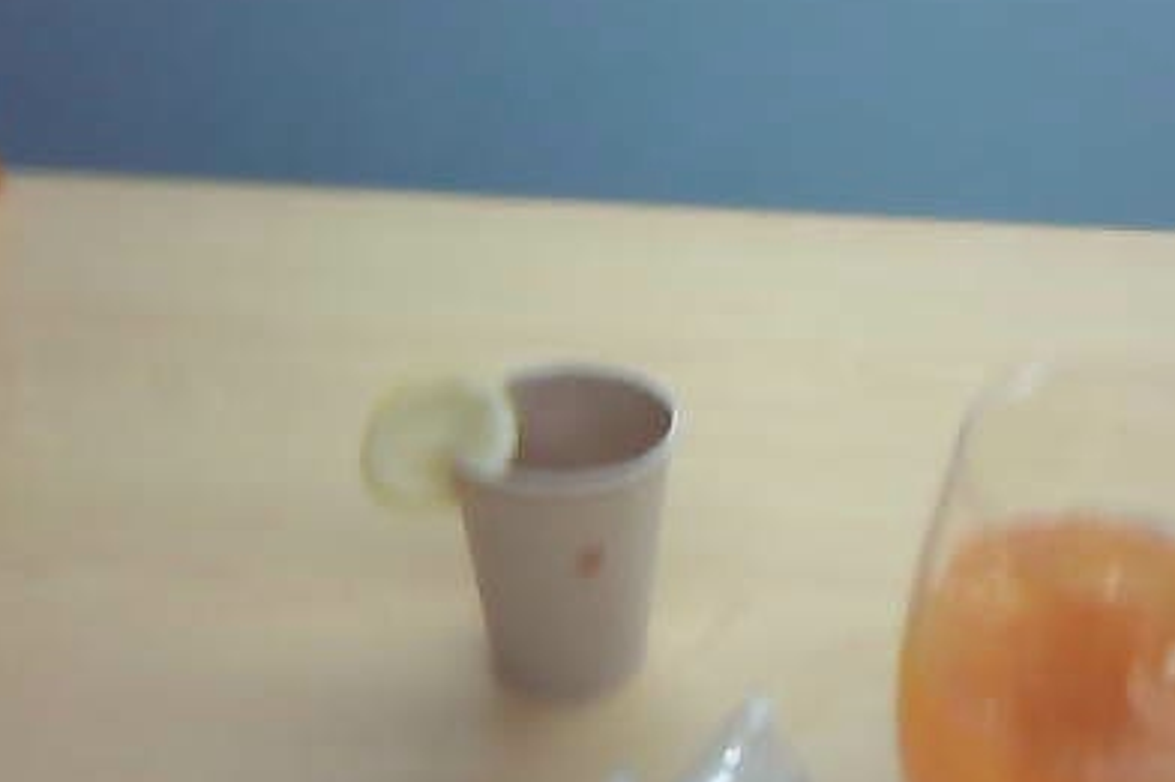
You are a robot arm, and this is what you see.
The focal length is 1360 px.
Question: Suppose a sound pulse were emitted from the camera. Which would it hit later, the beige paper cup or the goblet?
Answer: the beige paper cup

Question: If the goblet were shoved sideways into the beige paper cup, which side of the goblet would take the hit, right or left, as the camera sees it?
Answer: left

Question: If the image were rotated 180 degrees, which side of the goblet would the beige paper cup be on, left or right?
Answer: right

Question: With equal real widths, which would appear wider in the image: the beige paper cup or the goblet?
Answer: the goblet

